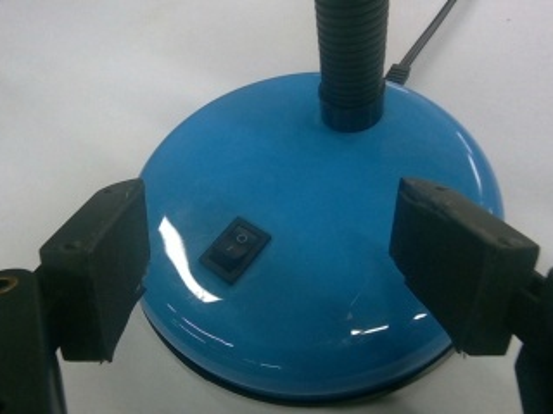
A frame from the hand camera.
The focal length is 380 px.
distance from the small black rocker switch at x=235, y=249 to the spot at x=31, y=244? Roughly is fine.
113 mm
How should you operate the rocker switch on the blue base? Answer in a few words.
Press one side gently
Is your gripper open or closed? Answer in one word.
Open
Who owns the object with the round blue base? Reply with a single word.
Unknown
